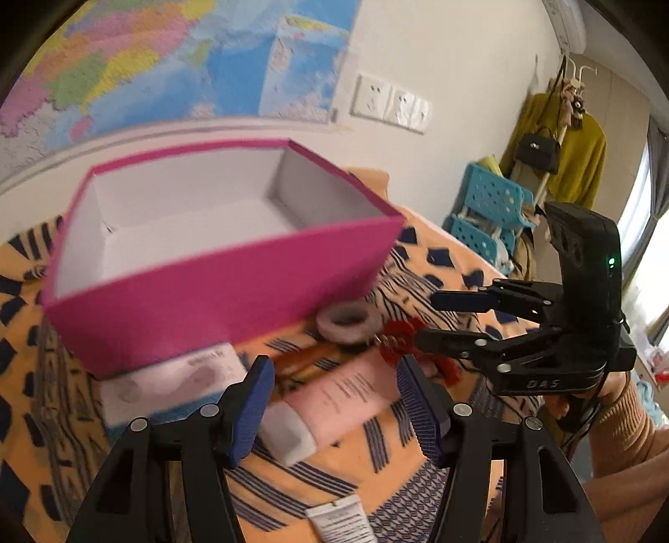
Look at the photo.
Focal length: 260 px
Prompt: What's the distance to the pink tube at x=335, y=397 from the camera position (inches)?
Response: Estimated at 6.7 in.

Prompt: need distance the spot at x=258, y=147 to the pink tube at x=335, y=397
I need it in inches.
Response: My estimate is 13.6 in.

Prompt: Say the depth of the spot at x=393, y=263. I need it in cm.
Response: I'd say 36.6 cm.

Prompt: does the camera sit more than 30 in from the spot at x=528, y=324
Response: No

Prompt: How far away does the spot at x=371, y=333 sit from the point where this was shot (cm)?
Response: Roughly 22.7 cm from the viewpoint.

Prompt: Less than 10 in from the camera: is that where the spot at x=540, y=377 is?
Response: Yes

